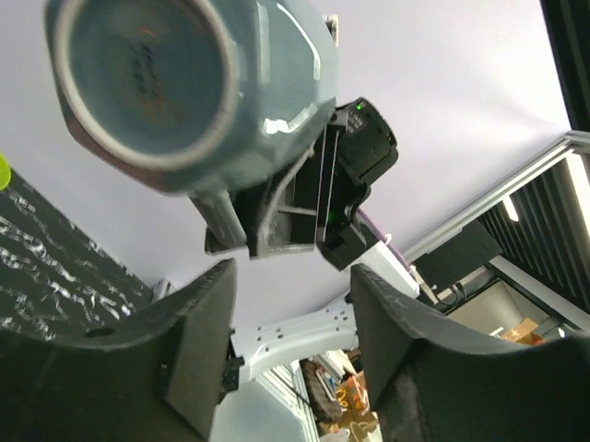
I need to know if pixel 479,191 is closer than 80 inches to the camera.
yes
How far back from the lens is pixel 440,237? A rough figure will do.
33 inches
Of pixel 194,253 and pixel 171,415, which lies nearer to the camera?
pixel 171,415
